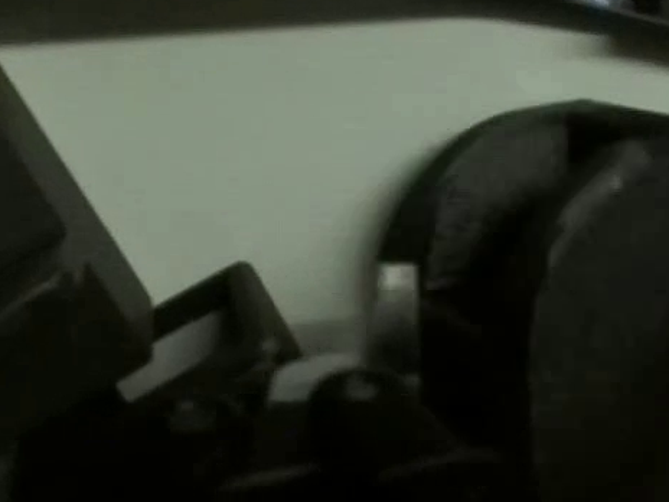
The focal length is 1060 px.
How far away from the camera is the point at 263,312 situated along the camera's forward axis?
184mm

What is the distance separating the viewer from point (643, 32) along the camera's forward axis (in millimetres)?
203

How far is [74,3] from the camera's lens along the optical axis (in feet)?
0.60

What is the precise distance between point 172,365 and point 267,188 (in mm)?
36

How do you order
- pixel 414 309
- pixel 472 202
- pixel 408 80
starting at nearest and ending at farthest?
1. pixel 414 309
2. pixel 472 202
3. pixel 408 80

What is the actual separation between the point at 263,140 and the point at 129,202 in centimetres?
2.7

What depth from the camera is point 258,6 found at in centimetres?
18.8

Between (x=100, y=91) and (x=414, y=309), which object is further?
(x=100, y=91)

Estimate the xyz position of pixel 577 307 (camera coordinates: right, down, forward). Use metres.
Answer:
(0.034, 0.008, 0.144)

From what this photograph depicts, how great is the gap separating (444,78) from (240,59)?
3.9 centimetres

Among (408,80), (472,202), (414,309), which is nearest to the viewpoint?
(414,309)

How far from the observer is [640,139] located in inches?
5.99

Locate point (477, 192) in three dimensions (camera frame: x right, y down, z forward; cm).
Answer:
(2.4, -1.0, 17.7)

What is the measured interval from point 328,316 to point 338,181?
0.03m

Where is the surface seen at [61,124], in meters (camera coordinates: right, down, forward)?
(-0.047, -0.022, 0.187)

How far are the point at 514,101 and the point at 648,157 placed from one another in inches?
2.29

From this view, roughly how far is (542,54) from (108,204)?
0.283 feet

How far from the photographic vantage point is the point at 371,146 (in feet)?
0.65

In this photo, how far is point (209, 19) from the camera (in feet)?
0.61

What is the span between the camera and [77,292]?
16.7 centimetres

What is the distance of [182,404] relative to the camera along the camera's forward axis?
0.392 feet
